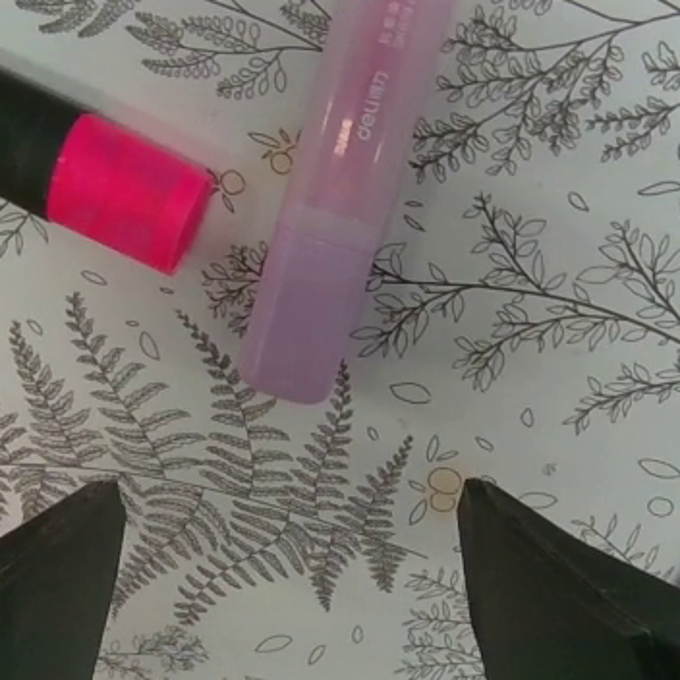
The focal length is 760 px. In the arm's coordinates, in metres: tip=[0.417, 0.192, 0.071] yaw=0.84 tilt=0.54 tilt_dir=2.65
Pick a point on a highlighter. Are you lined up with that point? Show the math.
Highlighter: pixel (78, 170)
Going straight down, the gripper lands at: (322, 403)
Gap right in the picture ≈ -0.053 m
Gap up in the picture ≈ 0.060 m
Picture right, in the arm's axes = (cos(yaw), sin(yaw)) = (cos(0.84), sin(0.84)) = (0.667, 0.745)
Picture up, in the arm's axes = (-sin(yaw), cos(yaw)) = (-0.745, 0.667)
Move = gap right × picture right + gap up × picture up = -0.053 × (0.667, 0.745) + 0.060 × (-0.745, 0.667) = (-0.080, 0.001) m
Target = tip + move = (0.417, 0.192) + (-0.080, 0.001) = (0.337, 0.193) m
Length of the move = √((-0.080)² + 0.001²) = 0.080 m
Lined up (within 0.02 m)? 0.080 ≥ 0.02, so no
